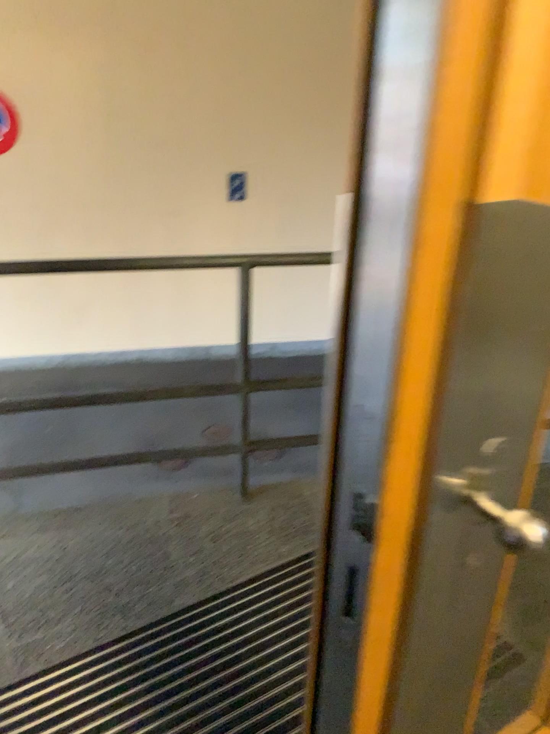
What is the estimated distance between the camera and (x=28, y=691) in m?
1.54

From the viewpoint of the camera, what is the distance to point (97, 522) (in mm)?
2121

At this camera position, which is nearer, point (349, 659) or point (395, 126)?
point (395, 126)

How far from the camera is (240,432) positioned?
2.20 meters

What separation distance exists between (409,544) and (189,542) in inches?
61.9

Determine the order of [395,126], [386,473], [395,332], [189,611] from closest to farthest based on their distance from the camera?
[395,126], [395,332], [386,473], [189,611]

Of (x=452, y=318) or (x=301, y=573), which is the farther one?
(x=301, y=573)

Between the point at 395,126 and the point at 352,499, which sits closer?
the point at 395,126

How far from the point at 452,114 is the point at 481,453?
352mm

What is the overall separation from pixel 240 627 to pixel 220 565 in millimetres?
260

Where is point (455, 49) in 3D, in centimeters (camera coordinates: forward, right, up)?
(43, 13, 22)

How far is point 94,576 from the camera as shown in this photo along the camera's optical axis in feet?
6.25

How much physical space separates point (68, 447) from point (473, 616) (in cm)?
383

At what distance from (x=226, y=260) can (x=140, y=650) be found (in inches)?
46.4

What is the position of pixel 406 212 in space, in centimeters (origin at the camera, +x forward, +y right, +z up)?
(46, 10, 11)

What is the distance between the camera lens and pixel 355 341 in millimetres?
539

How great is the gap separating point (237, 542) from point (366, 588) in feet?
4.94

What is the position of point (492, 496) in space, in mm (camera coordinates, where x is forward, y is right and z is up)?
(678, 245, -153)

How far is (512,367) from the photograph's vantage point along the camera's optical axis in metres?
0.60

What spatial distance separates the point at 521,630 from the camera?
177 cm

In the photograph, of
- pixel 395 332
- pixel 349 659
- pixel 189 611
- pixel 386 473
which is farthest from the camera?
pixel 189 611

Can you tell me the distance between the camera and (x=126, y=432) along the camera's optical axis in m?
4.31

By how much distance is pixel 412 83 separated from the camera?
1.42 feet
